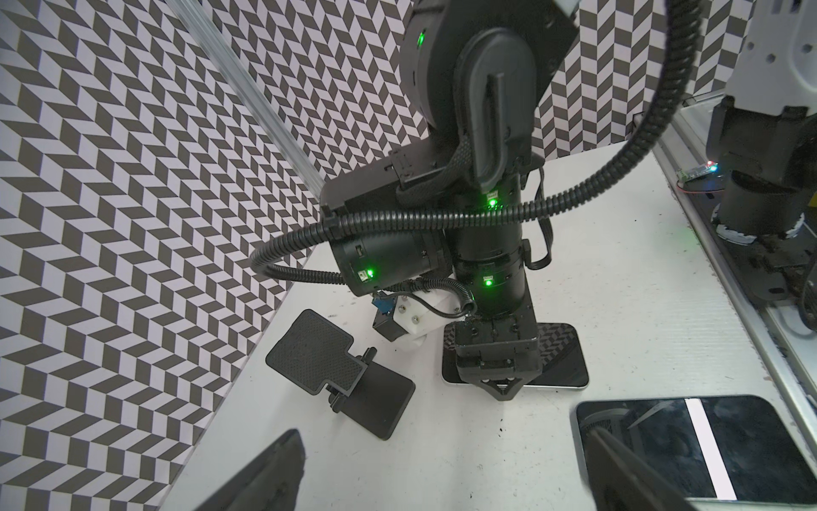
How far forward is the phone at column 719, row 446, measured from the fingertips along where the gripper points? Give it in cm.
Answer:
7.9 centimeters
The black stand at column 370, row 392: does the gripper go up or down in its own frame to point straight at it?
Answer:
down
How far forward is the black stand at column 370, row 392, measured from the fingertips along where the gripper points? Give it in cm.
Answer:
19.8 centimeters
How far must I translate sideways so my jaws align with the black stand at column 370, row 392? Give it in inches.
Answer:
3.2 inches to the left
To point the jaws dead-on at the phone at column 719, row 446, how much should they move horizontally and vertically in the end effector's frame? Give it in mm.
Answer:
223 millimeters to the right, 124 millimeters down
